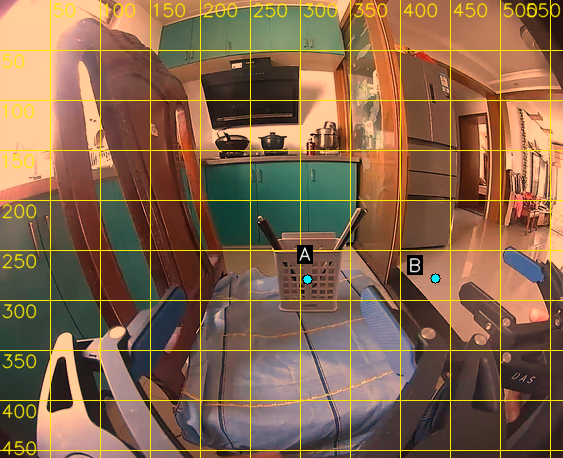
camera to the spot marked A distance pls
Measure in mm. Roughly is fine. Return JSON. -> {"answer_mm": 446}
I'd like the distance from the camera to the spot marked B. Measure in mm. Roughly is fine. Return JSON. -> {"answer_mm": 1236}
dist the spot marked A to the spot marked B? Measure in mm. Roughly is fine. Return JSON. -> {"answer_mm": 1406}
